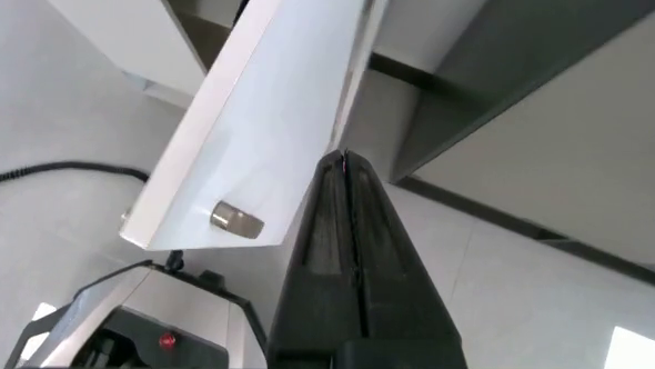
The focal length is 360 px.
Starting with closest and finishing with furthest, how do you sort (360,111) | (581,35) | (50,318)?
(581,35), (50,318), (360,111)

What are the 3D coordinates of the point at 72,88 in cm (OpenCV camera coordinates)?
(-66.9, -25.3, 92.2)

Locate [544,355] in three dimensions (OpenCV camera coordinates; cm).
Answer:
(60.3, 47.4, 101.7)

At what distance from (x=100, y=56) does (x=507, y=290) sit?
4.226ft

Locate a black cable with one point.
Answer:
[64, 165]

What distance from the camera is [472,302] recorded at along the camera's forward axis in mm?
1025

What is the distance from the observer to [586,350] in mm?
1020

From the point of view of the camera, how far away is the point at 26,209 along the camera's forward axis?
0.892 m

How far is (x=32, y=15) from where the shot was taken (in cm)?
94.7

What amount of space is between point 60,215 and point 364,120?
0.860 m

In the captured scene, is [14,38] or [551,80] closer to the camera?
[551,80]

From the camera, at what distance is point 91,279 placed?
35.06 inches

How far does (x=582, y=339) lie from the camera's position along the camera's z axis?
1.022m

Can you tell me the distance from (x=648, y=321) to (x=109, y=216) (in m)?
1.492

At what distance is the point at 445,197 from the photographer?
1.035m

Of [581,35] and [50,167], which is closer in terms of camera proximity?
[581,35]

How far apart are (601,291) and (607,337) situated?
0.125m

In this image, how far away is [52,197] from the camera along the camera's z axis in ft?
2.955
